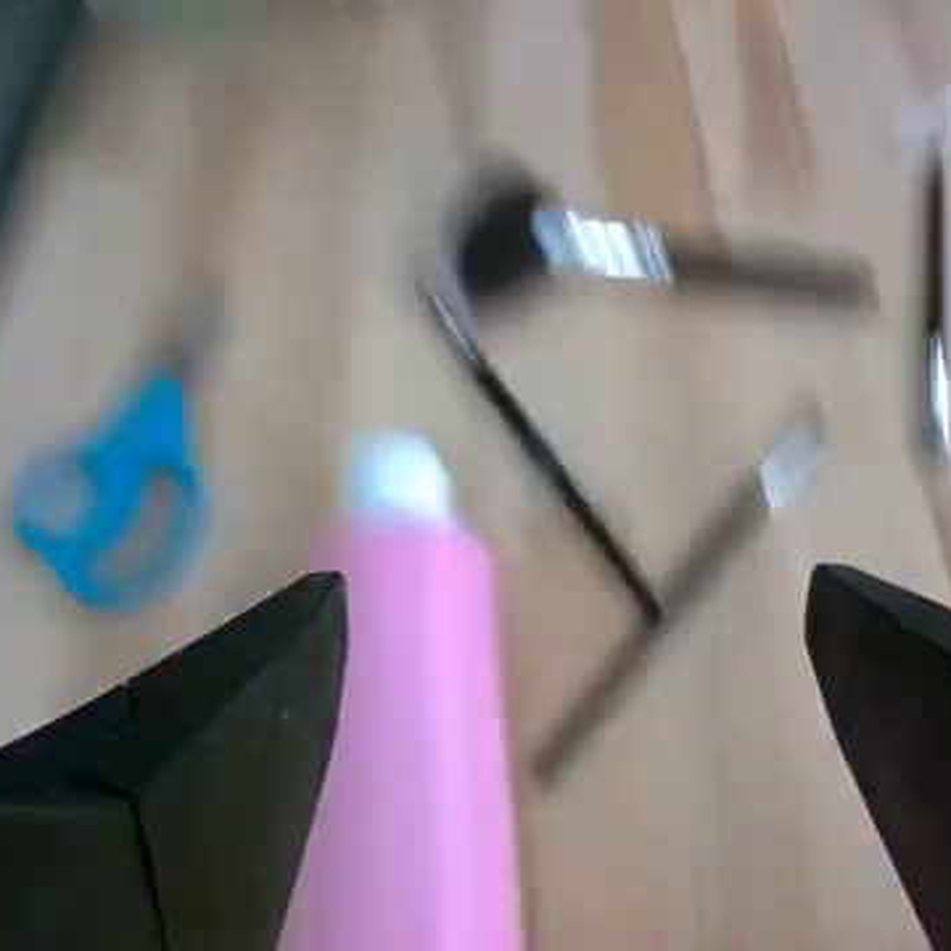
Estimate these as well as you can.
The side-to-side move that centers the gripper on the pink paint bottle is 3.1 cm left.
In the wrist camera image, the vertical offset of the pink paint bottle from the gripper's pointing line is 7.3 cm down.
